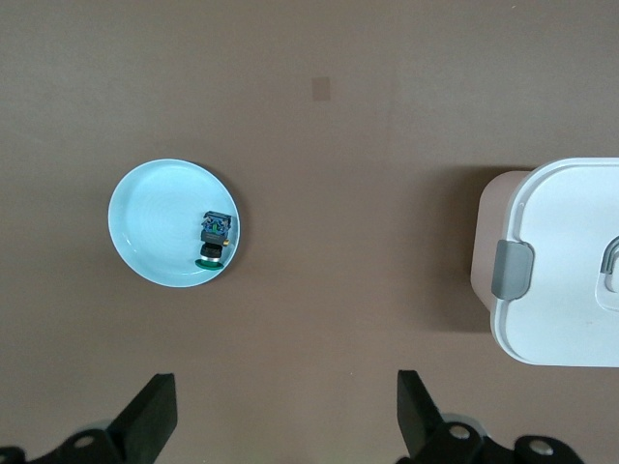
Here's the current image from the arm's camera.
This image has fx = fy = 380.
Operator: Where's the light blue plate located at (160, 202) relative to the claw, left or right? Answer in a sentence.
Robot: To center on the light blue plate located at (160, 202), the arm must translate left.
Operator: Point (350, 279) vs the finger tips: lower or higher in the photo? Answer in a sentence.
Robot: Point (350, 279) is higher in the photo.
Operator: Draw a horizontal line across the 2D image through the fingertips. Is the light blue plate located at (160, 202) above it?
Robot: Yes.
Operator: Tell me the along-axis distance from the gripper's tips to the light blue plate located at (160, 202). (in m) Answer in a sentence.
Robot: To be level with the light blue plate located at (160, 202), the gripper must still advance 0.379 meters.
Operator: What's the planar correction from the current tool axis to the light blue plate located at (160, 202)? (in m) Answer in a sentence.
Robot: In the gripper's own frame, pointing the fingers straight at the light blue plate located at (160, 202) calls for a shift of 0.209 meters to the left and 0.078 meters up.
